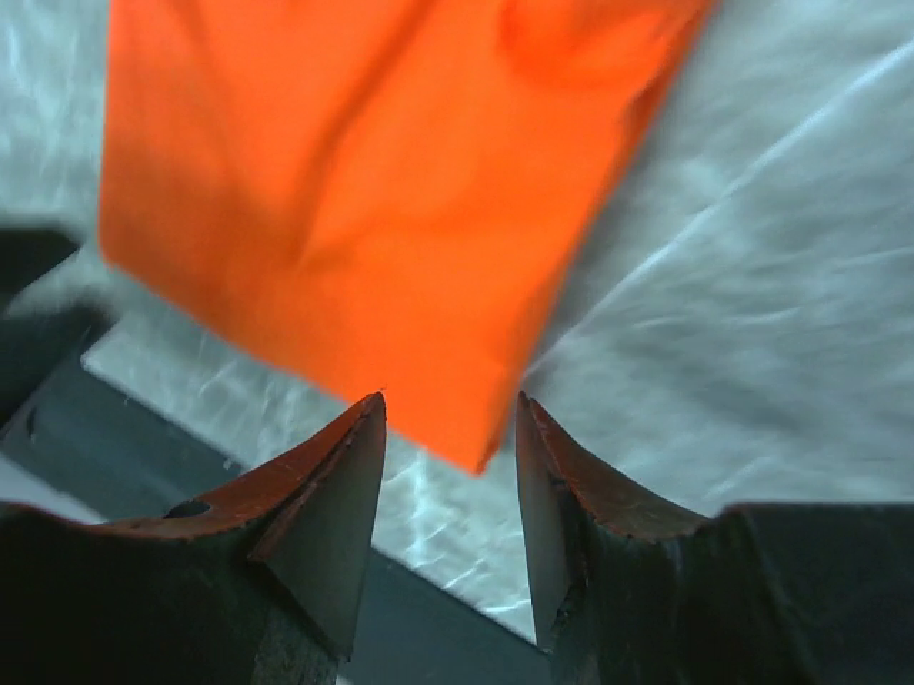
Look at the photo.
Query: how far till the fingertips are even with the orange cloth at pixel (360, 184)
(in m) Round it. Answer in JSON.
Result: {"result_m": 0.07}
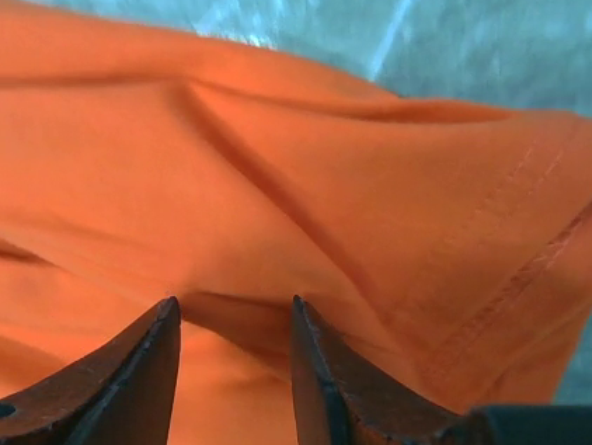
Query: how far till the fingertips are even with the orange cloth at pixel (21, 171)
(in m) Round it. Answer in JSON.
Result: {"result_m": 0.04}
